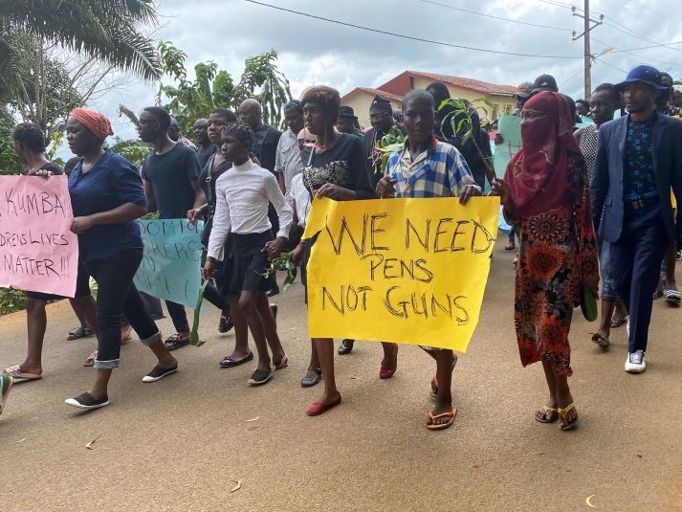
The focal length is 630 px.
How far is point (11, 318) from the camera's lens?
7.63m

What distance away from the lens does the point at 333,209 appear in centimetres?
355

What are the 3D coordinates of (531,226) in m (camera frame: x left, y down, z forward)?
(-1.00, -0.16, 3.29)

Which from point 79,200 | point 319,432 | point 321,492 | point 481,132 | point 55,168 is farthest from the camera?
point 481,132

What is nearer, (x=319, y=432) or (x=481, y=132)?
(x=319, y=432)

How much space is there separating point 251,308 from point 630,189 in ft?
8.68

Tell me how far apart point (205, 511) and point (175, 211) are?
3.15 meters

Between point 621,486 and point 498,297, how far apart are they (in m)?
3.78

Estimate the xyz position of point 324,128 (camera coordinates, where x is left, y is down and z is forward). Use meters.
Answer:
(0.10, -0.78, 3.87)

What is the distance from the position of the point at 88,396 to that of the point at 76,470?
0.93 m

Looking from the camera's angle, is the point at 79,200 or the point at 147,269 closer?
the point at 79,200

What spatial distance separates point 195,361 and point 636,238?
3462 mm

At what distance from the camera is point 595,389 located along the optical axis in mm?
3864

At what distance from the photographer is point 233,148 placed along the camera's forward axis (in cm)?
439

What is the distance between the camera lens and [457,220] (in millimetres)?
3189

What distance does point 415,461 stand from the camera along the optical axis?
314 cm

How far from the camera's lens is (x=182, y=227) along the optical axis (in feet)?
17.1

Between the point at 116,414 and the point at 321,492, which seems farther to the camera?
the point at 116,414

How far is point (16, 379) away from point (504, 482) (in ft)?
12.7

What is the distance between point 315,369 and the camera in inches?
173

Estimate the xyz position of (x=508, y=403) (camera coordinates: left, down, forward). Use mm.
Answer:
(-997, 878, 3754)

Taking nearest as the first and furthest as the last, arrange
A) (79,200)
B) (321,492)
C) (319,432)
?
(321,492)
(319,432)
(79,200)

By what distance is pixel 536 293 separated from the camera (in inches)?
131
